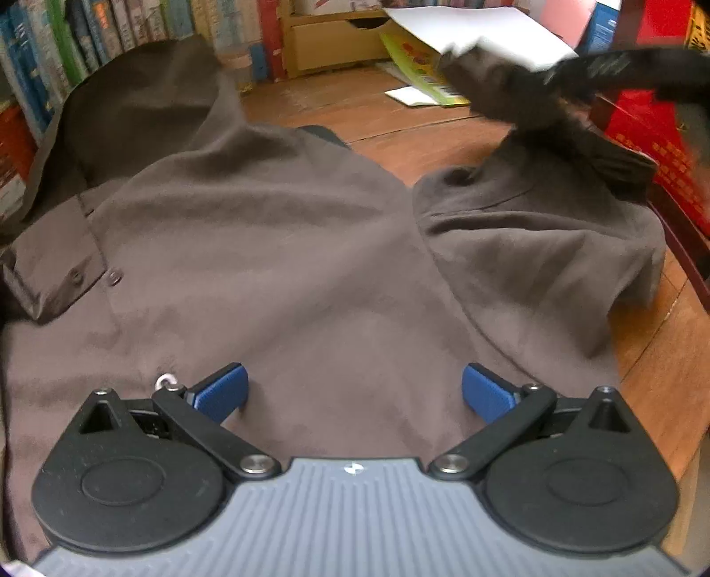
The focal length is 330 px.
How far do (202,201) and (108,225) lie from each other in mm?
86

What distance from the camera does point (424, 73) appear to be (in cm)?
37.1

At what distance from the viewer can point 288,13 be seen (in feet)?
1.038

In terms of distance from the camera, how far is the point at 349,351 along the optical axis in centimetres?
15.8

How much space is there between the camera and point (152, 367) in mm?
150

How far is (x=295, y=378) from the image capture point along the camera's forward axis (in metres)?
0.151

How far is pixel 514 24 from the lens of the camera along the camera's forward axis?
0.381 metres

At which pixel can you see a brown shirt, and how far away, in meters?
(275, 249), 0.195 meters

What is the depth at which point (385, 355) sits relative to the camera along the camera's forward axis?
0.156 metres

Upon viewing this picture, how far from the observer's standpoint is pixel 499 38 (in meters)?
0.357

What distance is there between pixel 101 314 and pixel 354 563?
20.7 centimetres

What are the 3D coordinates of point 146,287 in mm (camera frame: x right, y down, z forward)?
(-131, 0, 178)

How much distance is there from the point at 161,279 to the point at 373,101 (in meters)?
0.287

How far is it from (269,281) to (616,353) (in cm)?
21.6

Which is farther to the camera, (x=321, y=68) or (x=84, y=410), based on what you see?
(x=321, y=68)

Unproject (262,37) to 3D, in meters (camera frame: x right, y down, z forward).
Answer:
(-0.128, -0.335, 0.342)

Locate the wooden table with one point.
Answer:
(400,133)

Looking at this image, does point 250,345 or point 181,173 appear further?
point 181,173

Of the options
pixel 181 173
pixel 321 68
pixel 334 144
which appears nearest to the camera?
pixel 181 173
